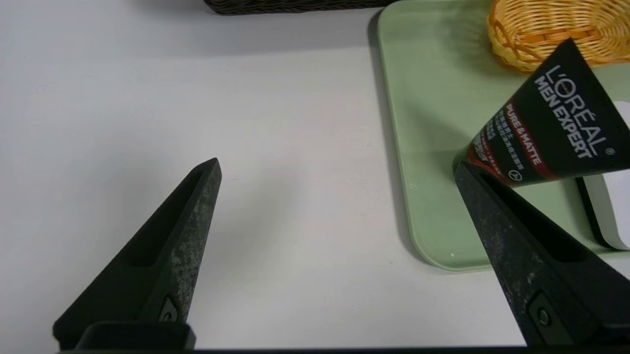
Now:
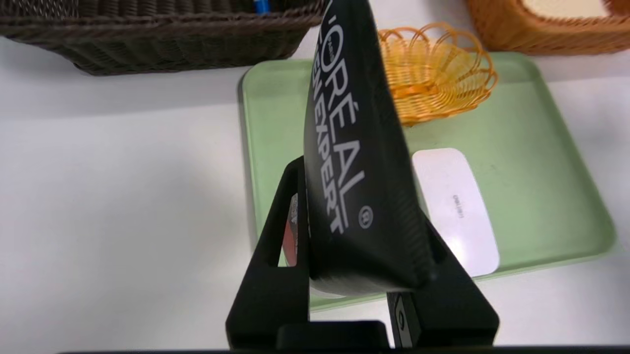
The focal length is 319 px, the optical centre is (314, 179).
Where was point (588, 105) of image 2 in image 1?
out of view
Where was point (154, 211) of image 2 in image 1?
[293, 156]
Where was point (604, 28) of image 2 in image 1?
out of view
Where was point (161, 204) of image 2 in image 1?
[299, 149]
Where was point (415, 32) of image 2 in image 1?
out of view
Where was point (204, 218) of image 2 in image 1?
[344, 166]
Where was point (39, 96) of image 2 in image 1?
[170, 35]
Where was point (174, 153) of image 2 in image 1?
[308, 97]
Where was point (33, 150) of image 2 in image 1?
[170, 89]
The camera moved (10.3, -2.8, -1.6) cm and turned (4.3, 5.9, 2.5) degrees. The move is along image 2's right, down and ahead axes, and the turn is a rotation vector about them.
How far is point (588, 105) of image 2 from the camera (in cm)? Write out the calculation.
Same point in image 1: out of view, so can't triangulate
Estimated depth ≈ 41.7 cm
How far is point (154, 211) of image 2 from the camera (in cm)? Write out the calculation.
Same point in image 1: (293, 156)
Lens distortion: small
With the camera's turn undone = (293, 156) rotated by (-4.3, -5.9, -2.5) degrees = (259, 182)
Shift in x = 259 − 154 = 105 px
Pixels from centre = 259 − 314 = -55 px
Depth = (focal length × move right − pixels from centre × move ahead) ÷ shift = (319 × 10.3 − (-55) × (-1.6)) ÷ 105 = (3285.7 − 88) ÷ 105 = 3197.7 ÷ 105 = 30.5 cm
